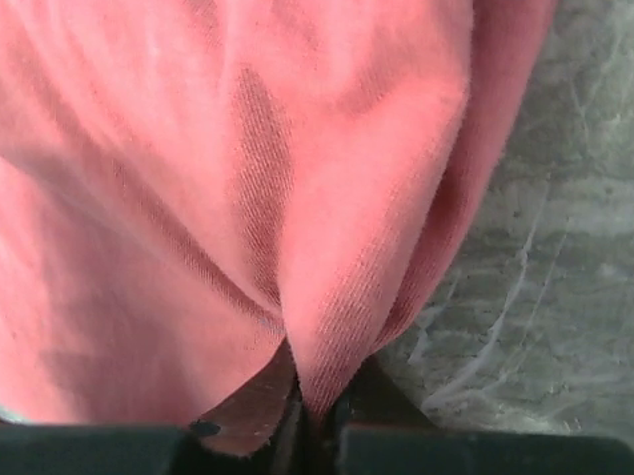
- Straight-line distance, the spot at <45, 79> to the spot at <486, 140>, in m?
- I'd say 0.122 m.
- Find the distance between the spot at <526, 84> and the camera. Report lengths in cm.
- It's about 10.2 cm away.
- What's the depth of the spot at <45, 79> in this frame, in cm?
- The spot at <45, 79> sits about 15.3 cm away.
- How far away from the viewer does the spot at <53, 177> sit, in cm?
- Around 17.0 cm.
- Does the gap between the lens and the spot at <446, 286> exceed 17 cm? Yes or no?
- No.
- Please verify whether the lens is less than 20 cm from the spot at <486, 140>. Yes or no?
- Yes.
